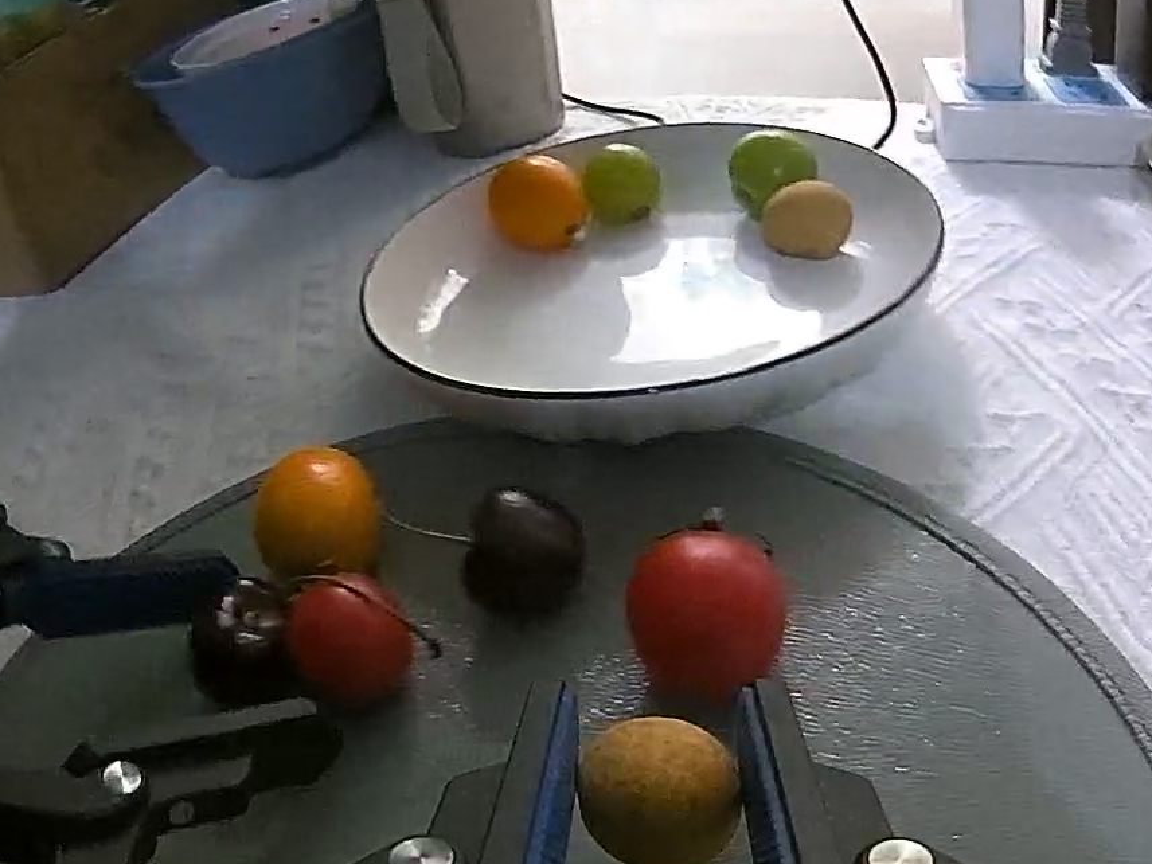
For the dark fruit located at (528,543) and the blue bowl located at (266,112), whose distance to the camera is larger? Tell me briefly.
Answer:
I think the blue bowl.
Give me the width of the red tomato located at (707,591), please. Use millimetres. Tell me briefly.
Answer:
About 30 millimeters across.
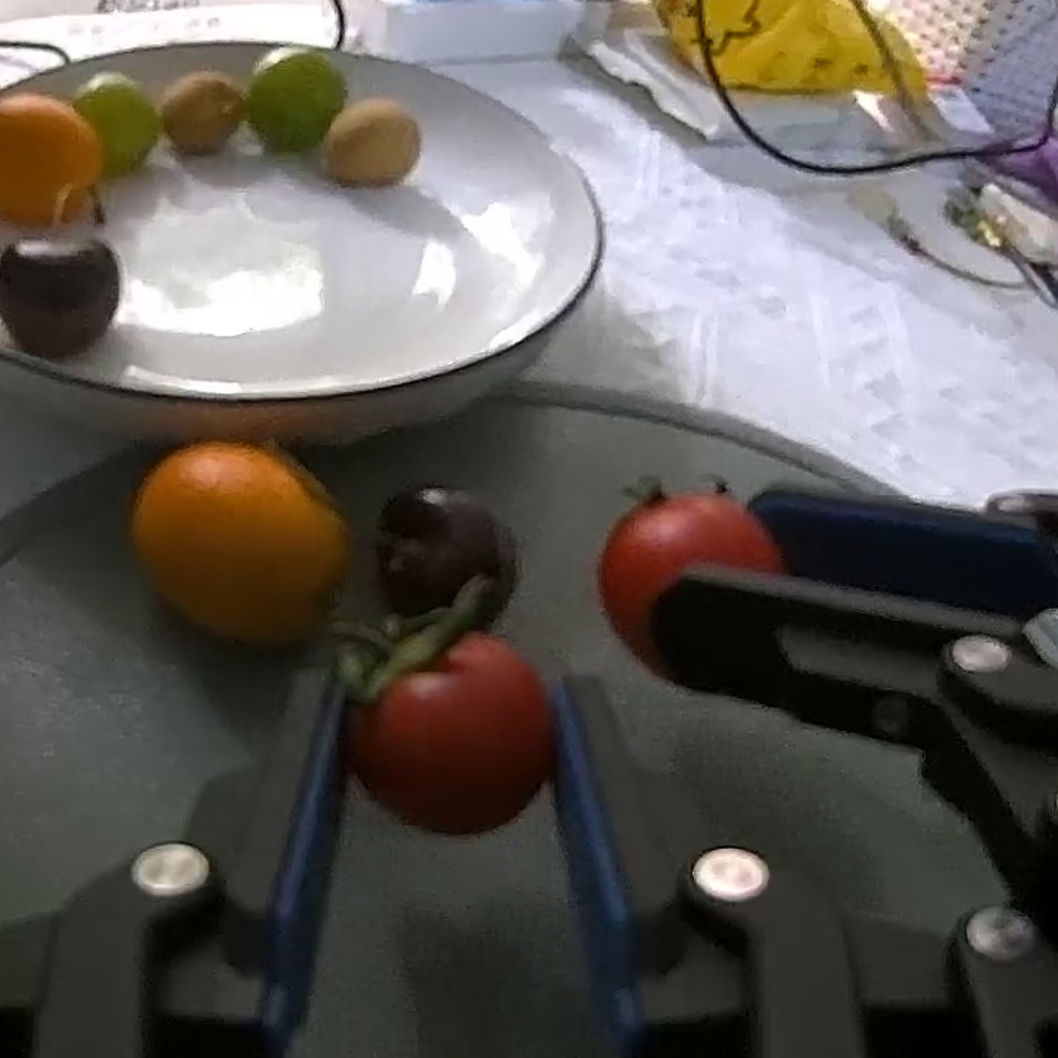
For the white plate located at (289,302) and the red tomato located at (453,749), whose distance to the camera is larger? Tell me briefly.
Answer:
I think the white plate.
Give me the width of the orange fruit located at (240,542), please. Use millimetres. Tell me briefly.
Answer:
About 36 millimeters across.
